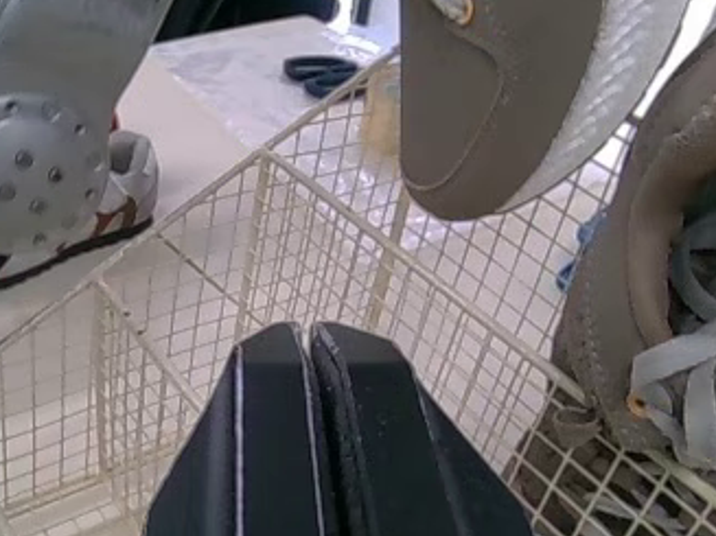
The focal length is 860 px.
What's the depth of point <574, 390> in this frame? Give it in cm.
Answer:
23.2 cm
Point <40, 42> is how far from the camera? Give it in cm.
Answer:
23.5 cm
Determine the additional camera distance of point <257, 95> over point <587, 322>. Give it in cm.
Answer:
54.9 cm
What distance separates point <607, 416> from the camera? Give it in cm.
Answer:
22.2 cm
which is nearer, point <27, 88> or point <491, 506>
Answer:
point <491, 506>
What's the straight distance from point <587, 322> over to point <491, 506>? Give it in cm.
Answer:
15.7 cm
